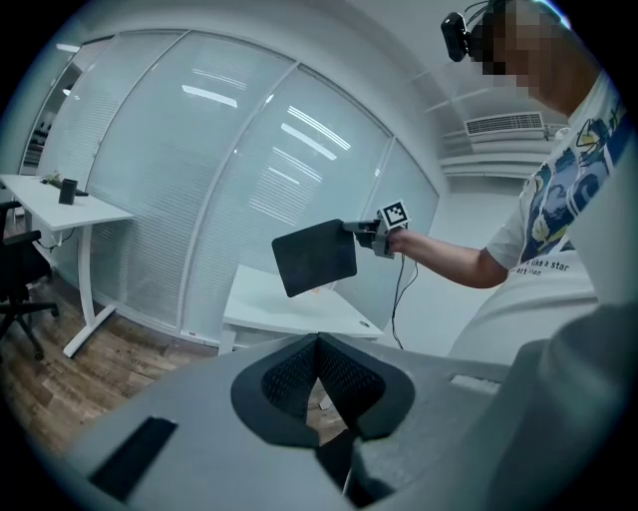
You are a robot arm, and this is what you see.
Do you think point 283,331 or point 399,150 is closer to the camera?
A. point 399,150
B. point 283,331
B. point 283,331
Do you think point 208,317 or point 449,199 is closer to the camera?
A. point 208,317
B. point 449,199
A. point 208,317
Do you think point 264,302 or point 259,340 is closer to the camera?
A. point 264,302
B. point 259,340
A. point 264,302
